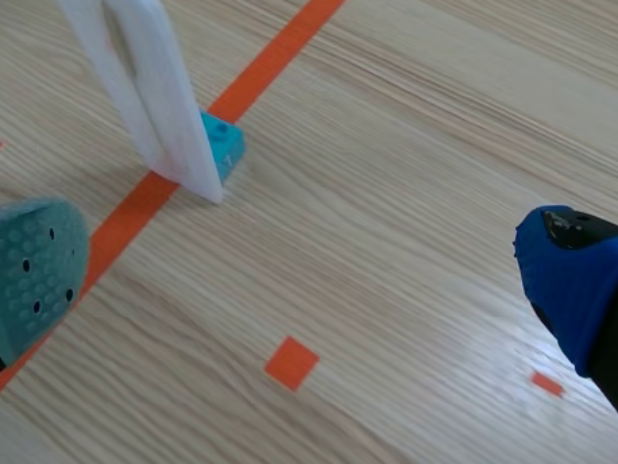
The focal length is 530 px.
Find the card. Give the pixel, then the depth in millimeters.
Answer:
[132,62], 202 millimeters

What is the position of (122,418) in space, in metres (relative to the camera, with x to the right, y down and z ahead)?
(-0.083, 0.083, 0.245)

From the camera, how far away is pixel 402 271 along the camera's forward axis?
266 mm

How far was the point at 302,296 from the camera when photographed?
26.4cm

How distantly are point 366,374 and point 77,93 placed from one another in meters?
0.23

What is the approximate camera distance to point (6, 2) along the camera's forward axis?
35.2 centimetres

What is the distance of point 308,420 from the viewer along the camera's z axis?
241 mm

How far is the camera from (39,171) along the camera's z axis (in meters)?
0.30

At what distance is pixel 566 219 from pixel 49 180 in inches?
10.95

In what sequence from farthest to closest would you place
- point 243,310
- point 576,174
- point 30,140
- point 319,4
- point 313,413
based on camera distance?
point 319,4
point 30,140
point 576,174
point 243,310
point 313,413

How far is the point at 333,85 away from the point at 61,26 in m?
0.18

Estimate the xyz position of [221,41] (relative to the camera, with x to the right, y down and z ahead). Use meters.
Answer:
(-0.054, -0.120, 0.331)

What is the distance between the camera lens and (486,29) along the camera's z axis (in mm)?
327

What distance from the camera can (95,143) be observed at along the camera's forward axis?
0.30 metres

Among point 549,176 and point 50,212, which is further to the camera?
point 549,176

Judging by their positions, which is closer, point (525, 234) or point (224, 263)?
point (525, 234)

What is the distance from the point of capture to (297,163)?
11.55 inches

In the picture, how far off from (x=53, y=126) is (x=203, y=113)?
9.1 cm
